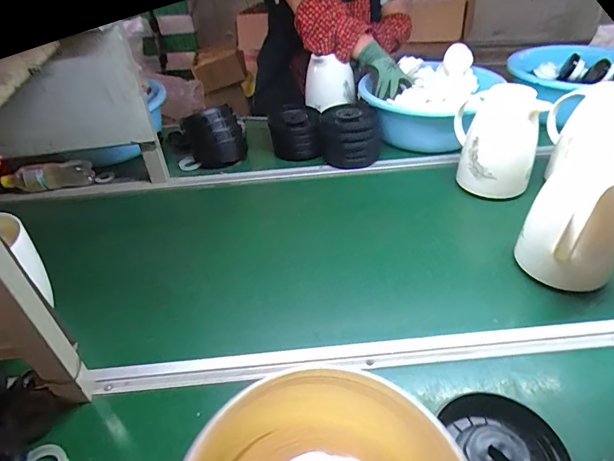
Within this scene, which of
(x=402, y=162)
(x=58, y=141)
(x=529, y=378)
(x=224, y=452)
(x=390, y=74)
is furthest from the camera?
(x=390, y=74)

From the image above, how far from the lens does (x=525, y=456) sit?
0.44 metres

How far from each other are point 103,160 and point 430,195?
67.4 centimetres

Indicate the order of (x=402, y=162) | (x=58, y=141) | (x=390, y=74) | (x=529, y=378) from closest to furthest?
(x=529, y=378), (x=58, y=141), (x=402, y=162), (x=390, y=74)

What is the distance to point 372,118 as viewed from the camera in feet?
3.03

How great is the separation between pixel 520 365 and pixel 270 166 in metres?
0.62

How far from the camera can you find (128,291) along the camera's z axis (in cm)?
82.4

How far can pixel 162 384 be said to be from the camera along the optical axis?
1.972 feet

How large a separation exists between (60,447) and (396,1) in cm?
137.2

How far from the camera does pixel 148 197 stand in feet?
2.80

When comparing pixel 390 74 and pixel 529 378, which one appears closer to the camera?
pixel 529 378

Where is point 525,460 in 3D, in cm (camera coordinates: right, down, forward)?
(22.4, 23.5, 43.3)

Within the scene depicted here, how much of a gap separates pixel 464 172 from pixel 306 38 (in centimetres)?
49.1

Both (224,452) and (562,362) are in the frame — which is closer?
(224,452)

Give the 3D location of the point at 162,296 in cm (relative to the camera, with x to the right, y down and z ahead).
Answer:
(-28.2, 13.0, 82.7)

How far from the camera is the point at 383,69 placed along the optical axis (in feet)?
3.32

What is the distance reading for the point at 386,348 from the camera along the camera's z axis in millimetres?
610

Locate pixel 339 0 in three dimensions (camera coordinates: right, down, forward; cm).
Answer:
(8.7, -60.6, 111.6)

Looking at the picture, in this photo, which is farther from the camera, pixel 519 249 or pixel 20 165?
pixel 20 165

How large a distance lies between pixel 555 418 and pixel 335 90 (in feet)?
2.72

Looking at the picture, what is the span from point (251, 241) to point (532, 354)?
0.51 meters

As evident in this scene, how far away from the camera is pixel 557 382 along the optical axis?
572 millimetres

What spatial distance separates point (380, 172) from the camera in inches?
34.38
